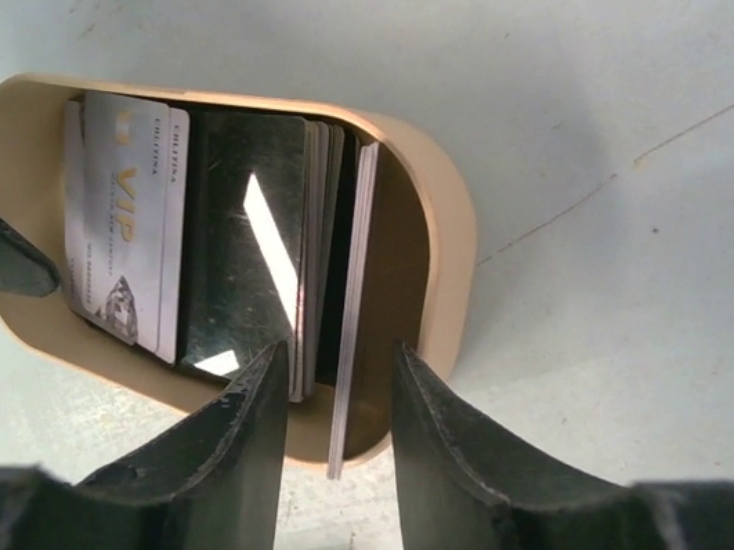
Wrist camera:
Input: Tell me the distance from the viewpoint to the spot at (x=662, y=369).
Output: About 16.5 cm
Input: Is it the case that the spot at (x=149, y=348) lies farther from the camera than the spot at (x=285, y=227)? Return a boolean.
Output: True
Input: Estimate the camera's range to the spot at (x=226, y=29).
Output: About 21.1 cm
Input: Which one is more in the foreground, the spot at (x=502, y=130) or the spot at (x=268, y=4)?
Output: The spot at (x=502, y=130)
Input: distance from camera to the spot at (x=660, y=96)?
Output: About 15.5 cm
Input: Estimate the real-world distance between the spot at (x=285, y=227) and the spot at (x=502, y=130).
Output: About 6.9 cm
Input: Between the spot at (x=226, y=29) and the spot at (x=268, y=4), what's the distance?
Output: About 2.0 cm
